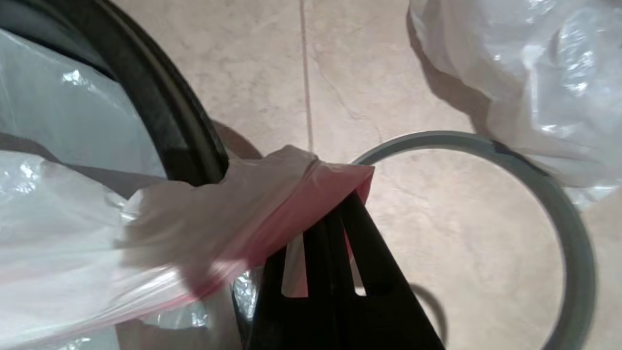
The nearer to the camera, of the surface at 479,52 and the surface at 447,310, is the surface at 479,52.
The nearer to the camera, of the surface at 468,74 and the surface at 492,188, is the surface at 468,74.
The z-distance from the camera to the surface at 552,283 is 34.3 centimeters.
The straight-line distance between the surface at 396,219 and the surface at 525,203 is 11.4 centimeters.
